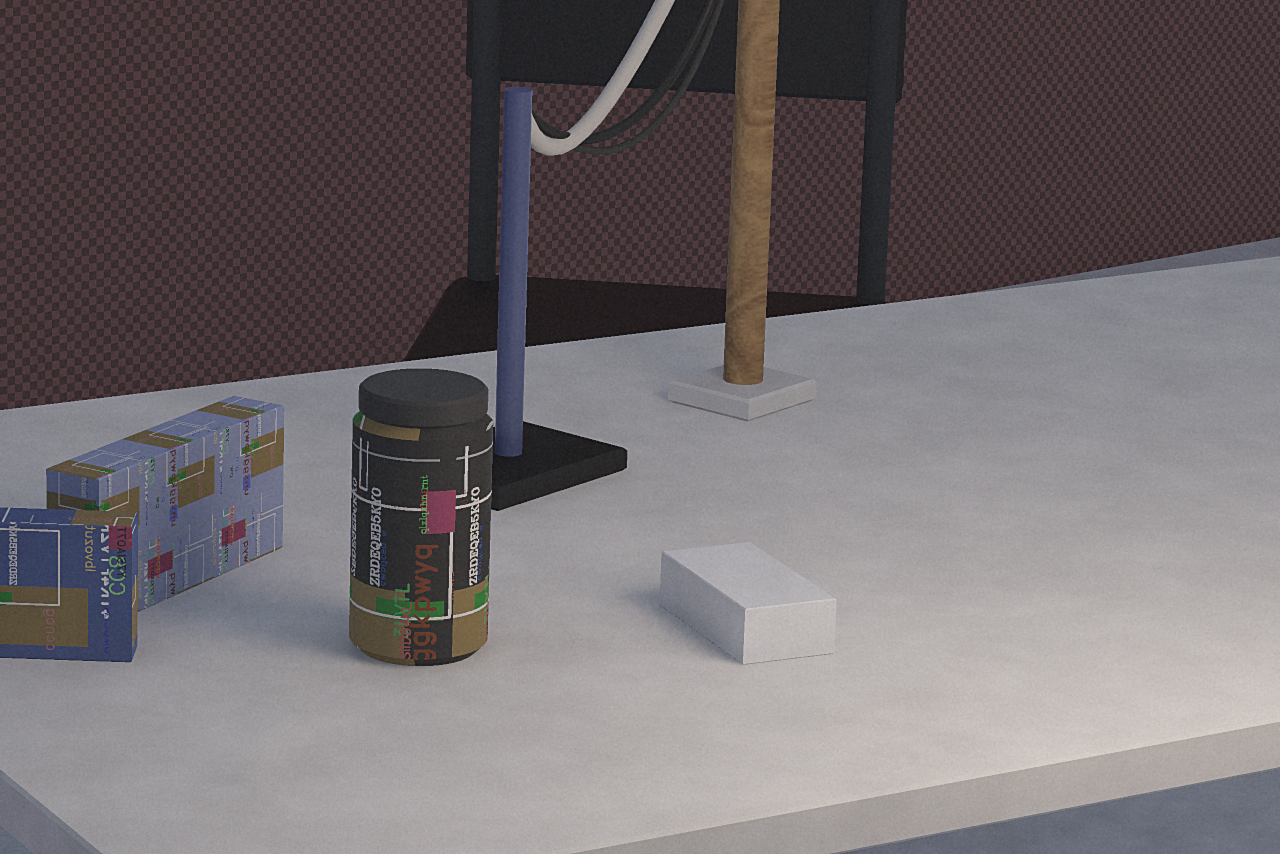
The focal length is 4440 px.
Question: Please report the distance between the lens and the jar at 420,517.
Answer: The depth of the jar at 420,517 is 2.35 metres.

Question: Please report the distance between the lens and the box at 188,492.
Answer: The depth of the box at 188,492 is 2.48 metres.

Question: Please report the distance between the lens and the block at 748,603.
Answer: The depth of the block at 748,603 is 2.40 metres.

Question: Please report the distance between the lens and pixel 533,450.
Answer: The depth of pixel 533,450 is 2.73 metres.

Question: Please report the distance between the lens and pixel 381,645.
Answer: The depth of pixel 381,645 is 2.38 metres.

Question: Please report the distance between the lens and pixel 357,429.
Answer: The depth of pixel 357,429 is 2.36 metres.

